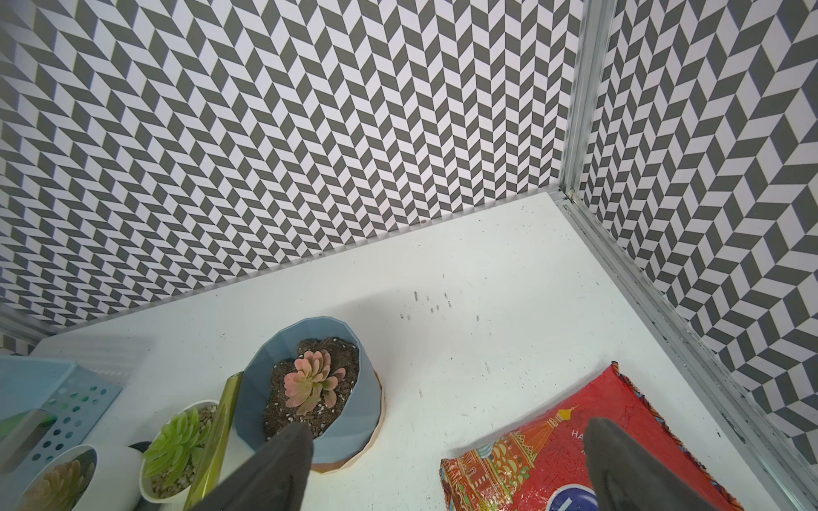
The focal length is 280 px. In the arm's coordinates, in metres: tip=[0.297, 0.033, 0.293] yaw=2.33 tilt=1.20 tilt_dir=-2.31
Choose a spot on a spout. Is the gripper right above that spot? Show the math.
Spout: pixel (218, 429)
Going straight down, the gripper lands at: (477, 506)
Error right in the image: about -0.230 m
Error up in the image: about 0.044 m
Image right, in the arm's axes = (cos(yaw), sin(yaw)) = (cos(2.33), sin(2.33)) = (-0.688, 0.725)
Image up, in the arm's axes = (-sin(yaw), cos(yaw)) = (-0.725, -0.688)
Move = error right * image right + error up * image up = -0.230 * (-0.688, 0.725) + 0.044 * (-0.725, -0.688) = (0.126, -0.197) m
New position = tip + move = (0.297, 0.033) + (0.126, -0.197) = (0.423, -0.164) m
Distance to move = sqrt(0.126^2 + (-0.197)^2) = 0.234 m
Lined up (within 0.02 m)? 0.234 >= 0.02, so no
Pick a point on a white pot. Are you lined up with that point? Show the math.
White pot: pixel (177, 447)
Going straight down, the gripper lands at: (477, 506)
Error right in the image: about -0.294 m
Error up in the image: about 0.036 m
Image right, in the arm's axes = (cos(yaw), sin(yaw)) = (cos(2.33), sin(2.33)) = (-0.688, 0.725)
Image up, in the arm's axes = (-sin(yaw), cos(yaw)) = (-0.725, -0.688)
Move = error right * image right + error up * image up = -0.294 * (-0.688, 0.725) + 0.036 * (-0.725, -0.688) = (0.176, -0.238) m
New position = tip + move = (0.297, 0.033) + (0.176, -0.238) = (0.473, -0.205) m
Distance to move = sqrt(0.176^2 + (-0.238)^2) = 0.296 m
Lined up (within 0.02 m)? 0.296 >= 0.02, so no
